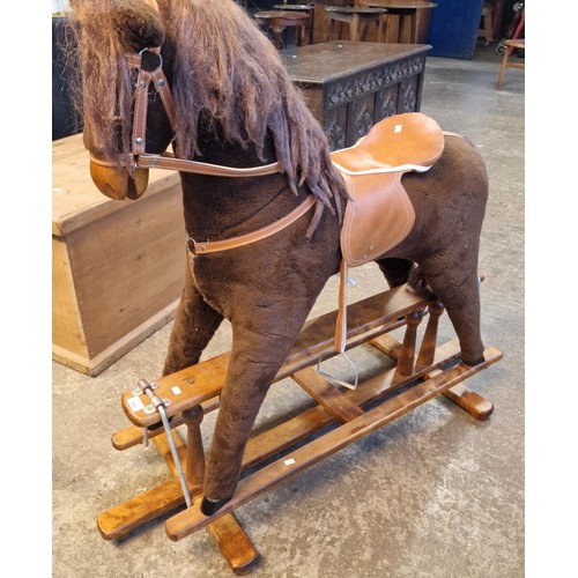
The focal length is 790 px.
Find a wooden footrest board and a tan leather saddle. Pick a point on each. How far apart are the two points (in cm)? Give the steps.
Wooden footrest board: pixel (327, 444), depth ≈ 154.5 cm
Tan leather saddle: pixel (380, 195), depth ≈ 140.9 cm
Offset in the image plane ≈ 47.8 cm
Depth offset = 154.5 - 140.9 = 13.6 cm
Distance = √(offset in the image plane² + depth offset²) = √(47.8² + 13.6²) = 49.7 cm
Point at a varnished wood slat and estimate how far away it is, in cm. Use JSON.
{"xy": [276, 436], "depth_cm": 165.5}
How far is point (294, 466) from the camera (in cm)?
149.4
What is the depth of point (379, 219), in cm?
141.0
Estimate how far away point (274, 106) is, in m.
1.206
